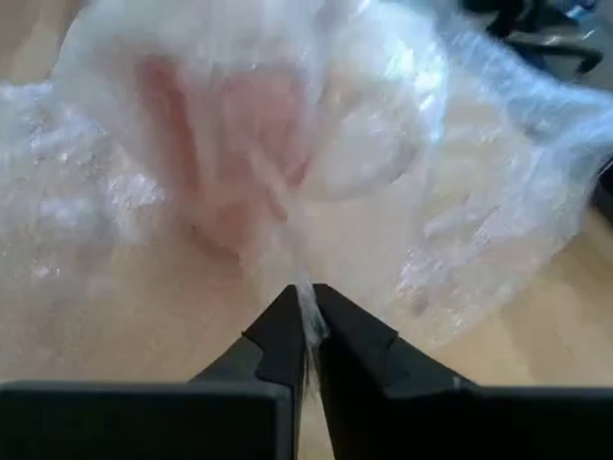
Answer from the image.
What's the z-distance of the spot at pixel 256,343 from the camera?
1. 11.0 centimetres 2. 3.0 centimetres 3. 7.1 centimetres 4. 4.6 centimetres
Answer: 3. 7.1 centimetres
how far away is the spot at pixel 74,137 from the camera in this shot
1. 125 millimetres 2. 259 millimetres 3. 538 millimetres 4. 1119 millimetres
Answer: 2. 259 millimetres
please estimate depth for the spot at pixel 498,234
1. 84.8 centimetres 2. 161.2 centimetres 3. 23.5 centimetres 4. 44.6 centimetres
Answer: 3. 23.5 centimetres
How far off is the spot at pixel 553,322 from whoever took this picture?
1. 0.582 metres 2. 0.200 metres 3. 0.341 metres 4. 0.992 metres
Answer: 2. 0.200 metres
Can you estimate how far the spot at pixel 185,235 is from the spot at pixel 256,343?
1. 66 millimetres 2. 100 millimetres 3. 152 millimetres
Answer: 3. 152 millimetres
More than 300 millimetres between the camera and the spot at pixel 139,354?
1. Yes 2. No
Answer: 2. No
